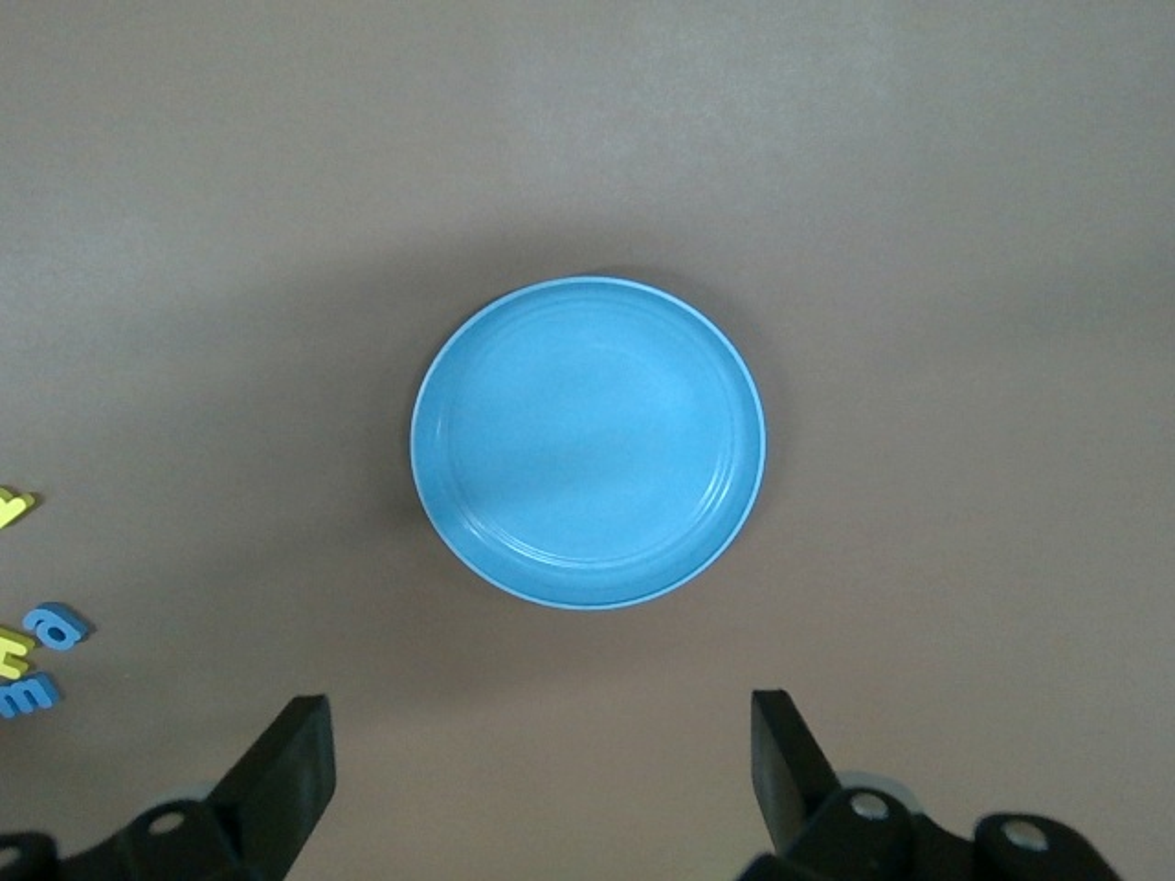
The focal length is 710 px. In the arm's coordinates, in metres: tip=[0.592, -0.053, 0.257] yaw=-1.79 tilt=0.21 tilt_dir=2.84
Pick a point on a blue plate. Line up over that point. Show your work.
Blue plate: pixel (590, 435)
Going straight down, the gripper lands at: (574, 402)
Offset right in the image ~ 0.008 m
Offset up in the image ~ -0.020 m
Image right, in the arm's axes = (cos(yaw), sin(yaw)) = (cos(-1.79), sin(-1.79)) = (-0.217, -0.976)
Image up, in the arm's axes = (-sin(yaw), cos(yaw)) = (0.976, -0.217)
Move = offset right * image right + offset up * image up = 0.008 * (-0.217, -0.976) + (-0.020) * (0.976, -0.217) = (-0.021, -0.003) m
New position = tip + move = (0.592, -0.053) + (-0.021, -0.003) = (0.571, -0.056) m
Distance to move = sqrt((-0.021)**2 + (-0.003)**2) = 0.021 m
Already lined up (within 0.02 m)? 0.021 >= 0.02, so no
